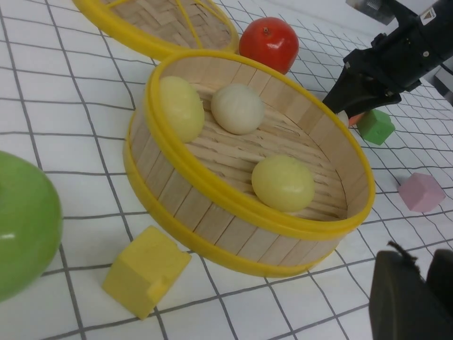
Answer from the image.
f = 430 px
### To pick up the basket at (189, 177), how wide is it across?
Approximately 19.0 centimetres

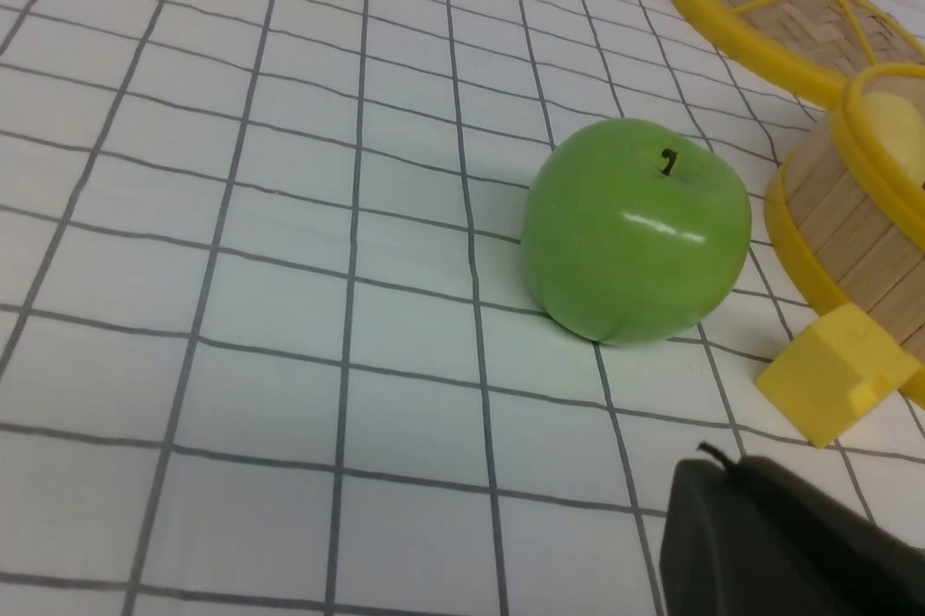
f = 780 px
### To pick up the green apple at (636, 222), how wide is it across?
Approximately 7.5 centimetres

